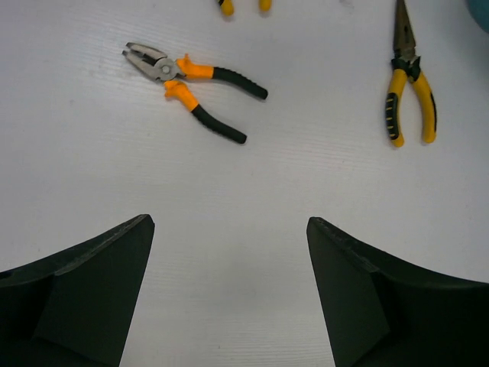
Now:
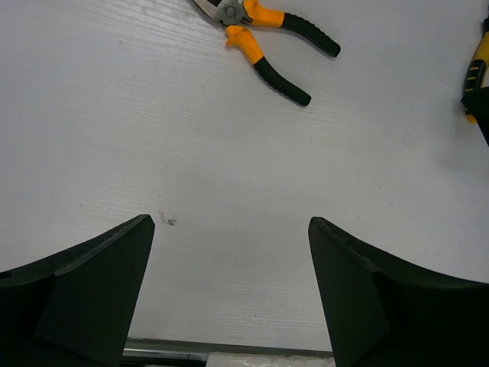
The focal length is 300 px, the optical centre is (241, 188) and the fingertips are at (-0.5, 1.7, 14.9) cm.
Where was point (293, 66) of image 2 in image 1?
[227, 110]
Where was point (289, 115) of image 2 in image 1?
[229, 153]
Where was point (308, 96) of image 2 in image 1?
[243, 135]
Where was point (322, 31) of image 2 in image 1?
[249, 79]
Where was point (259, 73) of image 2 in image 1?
[198, 118]
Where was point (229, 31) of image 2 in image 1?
[166, 85]
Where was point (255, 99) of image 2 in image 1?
[197, 140]
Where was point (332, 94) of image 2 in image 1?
[266, 131]
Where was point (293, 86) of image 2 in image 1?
[228, 127]
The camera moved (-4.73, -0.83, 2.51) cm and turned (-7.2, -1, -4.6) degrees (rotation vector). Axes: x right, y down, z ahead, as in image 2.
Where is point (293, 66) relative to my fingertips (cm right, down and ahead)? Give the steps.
Match in image 1: (227, 110)
Lens distortion: small
With the camera's turn undone = (227, 110) rotated by (7.2, 1, 4.6) degrees = (240, 68)
Shift in x = 240 - 293 = -53 px
Pixels from centre = 240 - 241 = -1 px
Depth = (focal length × move right - pixels from centre × move ahead) / shift = (300 × (-4.73) - (-1) × 2.51) / (-53) = (-1419 - (-2.51)) / (-53) = -1416.49 / (-53) = 26.7 cm
Right of the camera = (x - centre x) × depth / focal length = (293 - 241) × 26.7 / 300 = 4.6 cm
Down from the camera = (y - centre y) × depth / focal length = (66 - 188) × 26.7 / 300 = -10.9 cm
From the fingertips = (right, down, depth) - fingertips = (4.6, -10.9, 26.7) - (-0.5, 1.7, 14.9) = (5.1, -12.6, 11.8) cm
Would closing now pinch that exact spot? no
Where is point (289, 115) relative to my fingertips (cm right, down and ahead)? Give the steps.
Match in image 1: (229, 153)
Lens distortion: small
With the camera's turn undone = (229, 153) rotated by (7.2, 1, 4.6) degrees = (238, 113)
Shift in x = 238 - 289 = -51 px
Pixels from centre = 238 - 241 = -3 px
Depth = (focal length × move right - pixels from centre × move ahead) / shift = (300 × (-4.73) - (-3) × 2.51) / (-51) = (-1419 - (-7.53)) / (-51) = -1411.47 / (-51) = 27.7 cm
Right of the camera = (x - centre x) × depth / focal length = (289 - 241) × 27.7 / 300 = 4.4 cm
Down from the camera = (y - centre y) × depth / focal length = (115 - 188) × 27.7 / 300 = -6.7 cm
From the fingertips = (right, down, depth) - fingertips = (4.4, -6.7, 27.7) - (-0.5, 1.7, 14.9) = (4.9, -8.4, 12.8) cm
Would closing now pinch that exact spot? no
